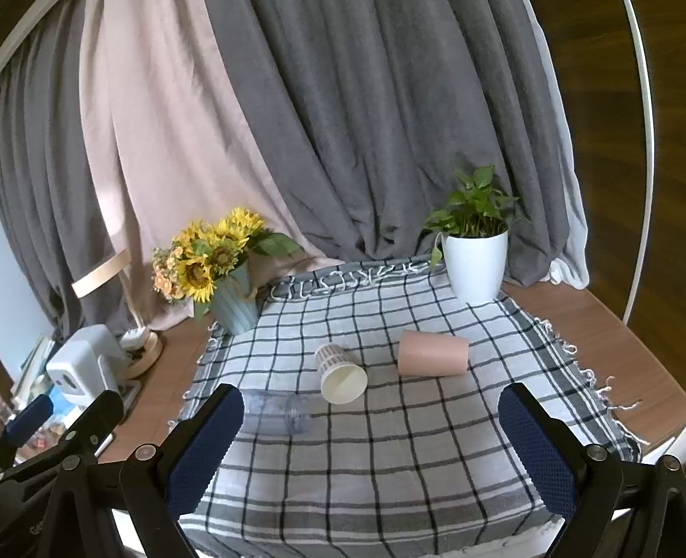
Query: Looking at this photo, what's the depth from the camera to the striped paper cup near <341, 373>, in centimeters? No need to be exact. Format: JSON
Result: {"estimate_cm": 45}
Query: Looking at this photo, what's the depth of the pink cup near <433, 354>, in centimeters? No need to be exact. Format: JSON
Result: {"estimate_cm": 44}
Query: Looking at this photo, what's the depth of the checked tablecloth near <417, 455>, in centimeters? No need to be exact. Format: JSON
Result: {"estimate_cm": 35}
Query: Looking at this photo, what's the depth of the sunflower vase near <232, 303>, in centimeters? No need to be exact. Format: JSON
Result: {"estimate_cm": 67}
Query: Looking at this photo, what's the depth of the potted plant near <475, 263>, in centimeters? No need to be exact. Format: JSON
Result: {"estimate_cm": 56}
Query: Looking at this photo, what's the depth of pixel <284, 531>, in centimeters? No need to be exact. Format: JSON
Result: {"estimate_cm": 28}
